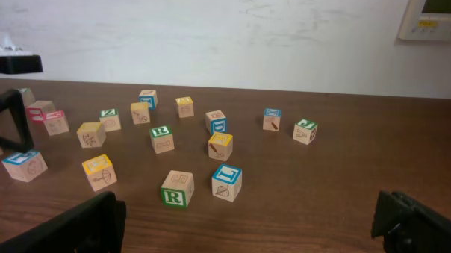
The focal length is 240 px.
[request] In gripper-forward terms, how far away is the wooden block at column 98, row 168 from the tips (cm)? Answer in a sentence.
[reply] The axial distance from the jaws to the wooden block at column 98, row 168 is 18.3 centimetres.
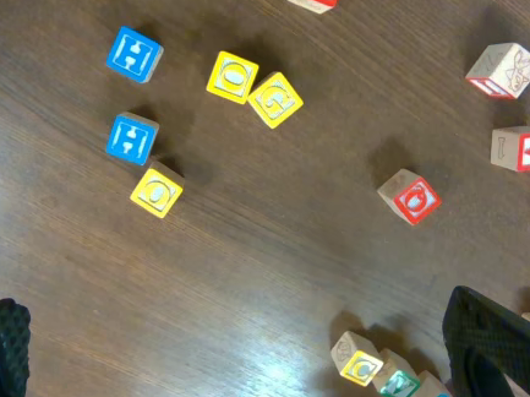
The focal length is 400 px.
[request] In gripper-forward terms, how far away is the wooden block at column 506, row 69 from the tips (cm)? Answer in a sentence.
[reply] The axial distance from the jaws to the wooden block at column 506, row 69 is 23.0 centimetres.
